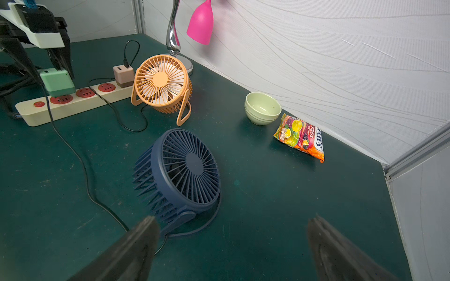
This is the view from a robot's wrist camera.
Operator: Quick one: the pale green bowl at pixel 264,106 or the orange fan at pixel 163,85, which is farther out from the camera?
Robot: pale green bowl
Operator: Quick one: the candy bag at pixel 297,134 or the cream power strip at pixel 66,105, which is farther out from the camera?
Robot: candy bag
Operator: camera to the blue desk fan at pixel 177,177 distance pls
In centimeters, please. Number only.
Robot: 21.6
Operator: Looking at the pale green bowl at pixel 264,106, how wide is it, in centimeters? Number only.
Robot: 11.7
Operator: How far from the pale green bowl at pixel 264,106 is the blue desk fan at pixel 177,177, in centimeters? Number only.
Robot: 40.4
